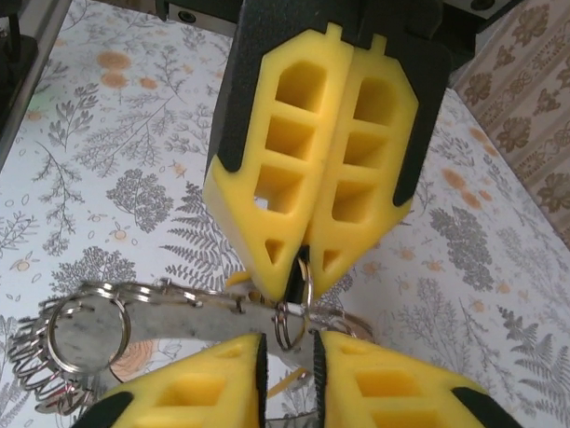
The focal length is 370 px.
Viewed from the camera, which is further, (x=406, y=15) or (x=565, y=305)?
(x=565, y=305)

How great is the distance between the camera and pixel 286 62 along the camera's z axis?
7.8cm

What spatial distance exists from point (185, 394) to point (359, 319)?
10.95 inches

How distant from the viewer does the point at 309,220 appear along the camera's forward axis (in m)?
0.087

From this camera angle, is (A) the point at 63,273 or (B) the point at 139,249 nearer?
(A) the point at 63,273

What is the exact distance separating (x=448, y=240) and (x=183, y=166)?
329 millimetres

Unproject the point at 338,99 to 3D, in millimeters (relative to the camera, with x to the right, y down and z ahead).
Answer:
(12, -26, 82)

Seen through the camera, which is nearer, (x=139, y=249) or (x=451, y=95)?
(x=139, y=249)

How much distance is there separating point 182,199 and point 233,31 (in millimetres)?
257

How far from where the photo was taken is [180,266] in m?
0.314

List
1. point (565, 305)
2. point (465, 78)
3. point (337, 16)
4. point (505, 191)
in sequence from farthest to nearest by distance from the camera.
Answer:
1. point (465, 78)
2. point (505, 191)
3. point (565, 305)
4. point (337, 16)

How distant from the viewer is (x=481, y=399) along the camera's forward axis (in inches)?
2.33

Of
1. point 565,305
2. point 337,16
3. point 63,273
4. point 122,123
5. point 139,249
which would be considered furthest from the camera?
point 565,305

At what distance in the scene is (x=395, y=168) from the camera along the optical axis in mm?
90

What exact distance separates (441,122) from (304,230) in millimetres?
644

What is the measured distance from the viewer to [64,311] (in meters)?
0.094

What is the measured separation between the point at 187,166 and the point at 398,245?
0.251 m

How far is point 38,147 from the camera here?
34.1cm

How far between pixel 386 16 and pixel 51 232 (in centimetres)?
30.9

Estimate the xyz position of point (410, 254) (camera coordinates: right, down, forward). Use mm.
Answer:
(143, 46, 414)

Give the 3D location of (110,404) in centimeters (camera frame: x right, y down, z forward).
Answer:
(-2.9, 3.2, 6.0)

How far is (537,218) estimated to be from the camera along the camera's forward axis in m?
0.552

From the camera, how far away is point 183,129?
41.9 cm
